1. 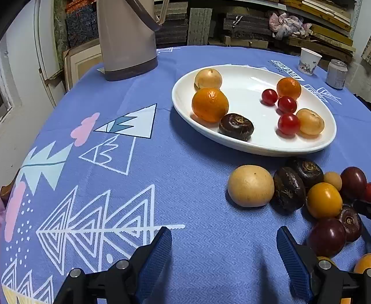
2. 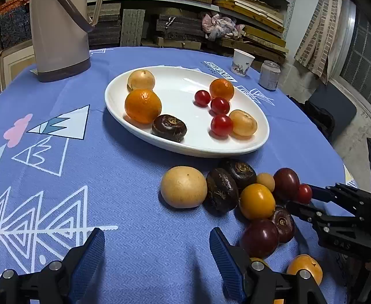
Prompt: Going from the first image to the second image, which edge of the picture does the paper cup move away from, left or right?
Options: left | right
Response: right

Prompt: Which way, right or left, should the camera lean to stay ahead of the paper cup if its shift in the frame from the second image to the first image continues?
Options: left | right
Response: right

